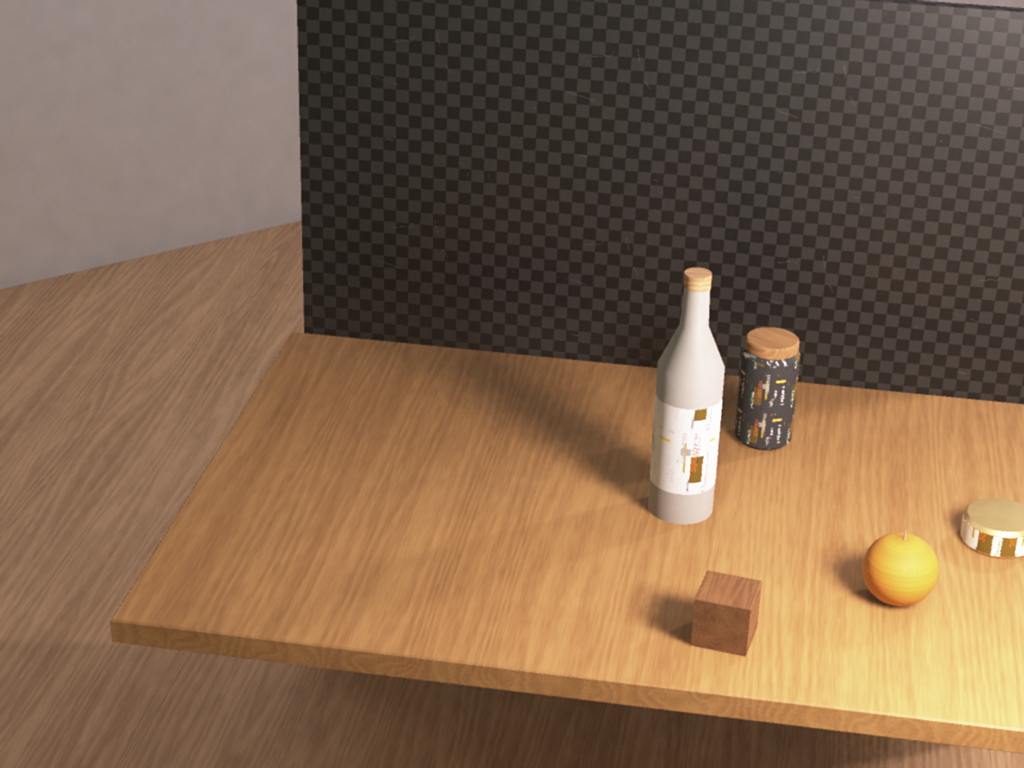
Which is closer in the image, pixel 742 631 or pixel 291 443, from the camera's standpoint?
pixel 742 631

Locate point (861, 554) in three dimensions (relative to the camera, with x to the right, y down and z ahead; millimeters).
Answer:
(396, 193, 2224)

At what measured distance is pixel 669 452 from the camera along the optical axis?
88.03 inches

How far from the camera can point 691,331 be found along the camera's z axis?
7.168 feet

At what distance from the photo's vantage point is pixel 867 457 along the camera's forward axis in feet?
7.965

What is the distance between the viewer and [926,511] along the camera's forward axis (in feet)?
7.592

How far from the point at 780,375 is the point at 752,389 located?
4.0 cm

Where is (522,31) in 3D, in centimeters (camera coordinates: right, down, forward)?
(1.4, -46.0, 256.3)

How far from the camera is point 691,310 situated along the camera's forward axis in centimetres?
217.5

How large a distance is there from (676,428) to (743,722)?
0.875 metres

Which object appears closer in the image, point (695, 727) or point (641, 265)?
point (641, 265)

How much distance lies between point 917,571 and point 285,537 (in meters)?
0.702

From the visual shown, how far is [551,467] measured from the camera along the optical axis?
7.819 feet

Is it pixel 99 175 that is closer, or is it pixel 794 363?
pixel 794 363

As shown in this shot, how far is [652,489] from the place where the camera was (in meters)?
2.279

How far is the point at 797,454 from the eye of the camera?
7.971ft

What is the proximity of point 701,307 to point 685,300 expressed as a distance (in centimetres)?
1.9
